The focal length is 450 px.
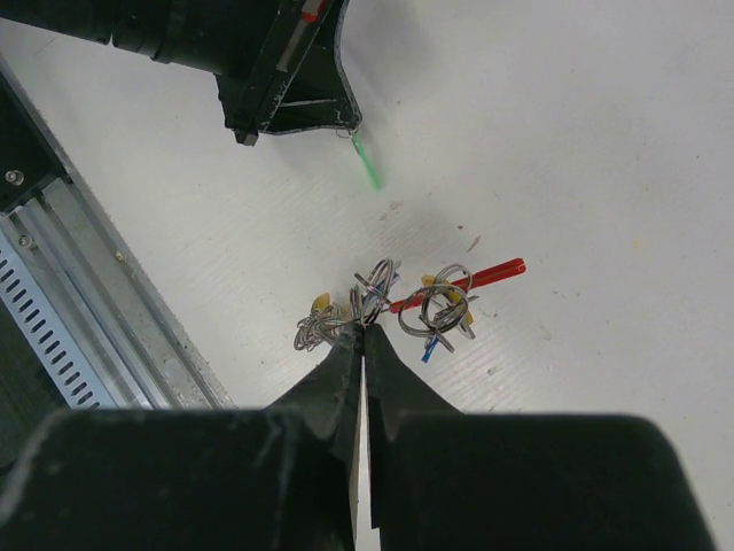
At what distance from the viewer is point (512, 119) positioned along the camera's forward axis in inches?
13.40

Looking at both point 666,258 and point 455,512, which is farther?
point 666,258

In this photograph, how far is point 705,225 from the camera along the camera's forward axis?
323 mm

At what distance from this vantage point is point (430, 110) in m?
0.348

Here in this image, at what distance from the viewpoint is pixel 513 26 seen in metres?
0.341

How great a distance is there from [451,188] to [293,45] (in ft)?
0.573

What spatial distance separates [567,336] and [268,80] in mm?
269

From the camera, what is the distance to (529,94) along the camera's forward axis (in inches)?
13.34

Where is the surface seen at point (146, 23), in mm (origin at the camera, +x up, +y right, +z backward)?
(108, -94, -187)

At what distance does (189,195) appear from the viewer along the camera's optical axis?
14.65 inches

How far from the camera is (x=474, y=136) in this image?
1.128ft

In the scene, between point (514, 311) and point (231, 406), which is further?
point (231, 406)

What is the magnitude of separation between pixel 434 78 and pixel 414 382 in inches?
12.35

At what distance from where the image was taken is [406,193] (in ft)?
1.147

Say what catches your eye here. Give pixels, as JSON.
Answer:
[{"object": "keyring", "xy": [442, 301]}]

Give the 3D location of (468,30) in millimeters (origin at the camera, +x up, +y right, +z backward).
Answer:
(193, 78, -345)

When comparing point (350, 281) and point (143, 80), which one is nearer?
point (350, 281)
